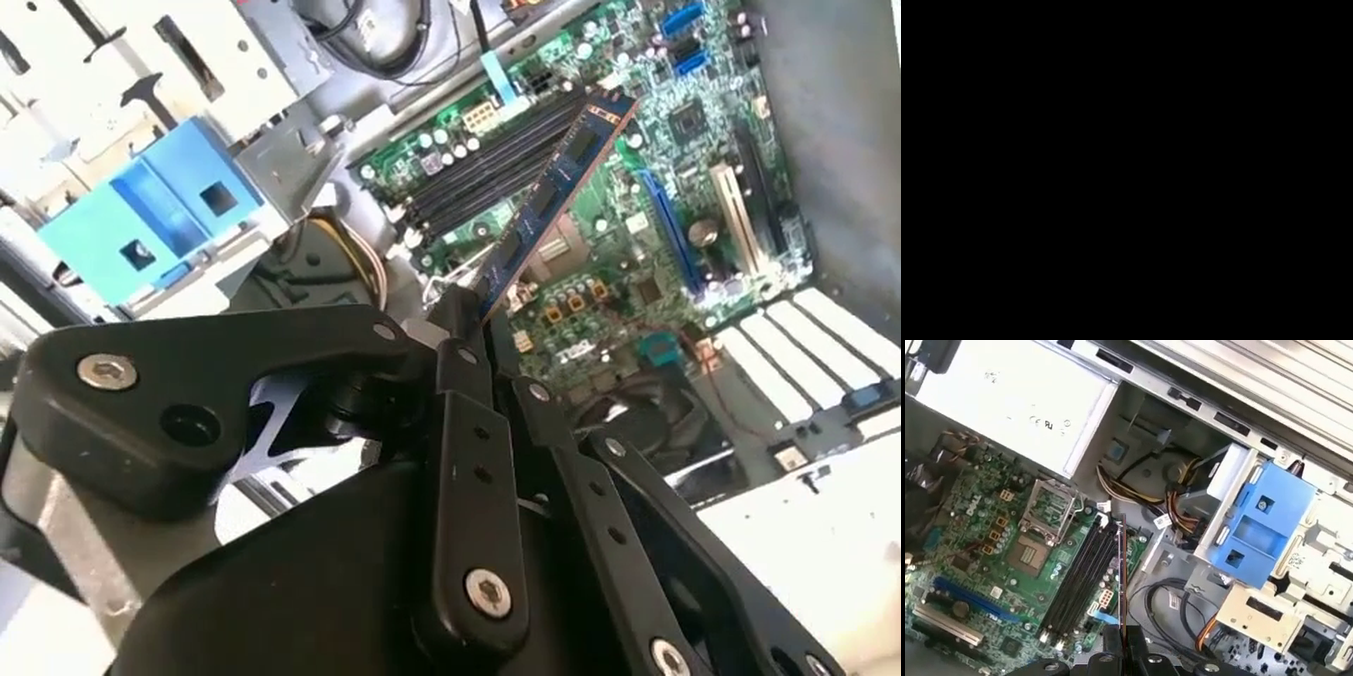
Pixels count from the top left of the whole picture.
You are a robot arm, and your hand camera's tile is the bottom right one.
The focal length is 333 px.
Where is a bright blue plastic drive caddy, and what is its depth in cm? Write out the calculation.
Location: (1259, 520)
Endpoints: (1230, 575), (1288, 473)
Apparent size = √((1288 − 1230)² + (575 − 473)²) = 117 px
Physical size ≈ 8.1 cm
Distance = focal length × physical size ÷ apparent size = 333 × 8.1 ÷ 117 = 23.1 cm
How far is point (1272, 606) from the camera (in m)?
0.245
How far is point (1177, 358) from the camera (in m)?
0.218
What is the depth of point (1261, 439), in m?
0.229
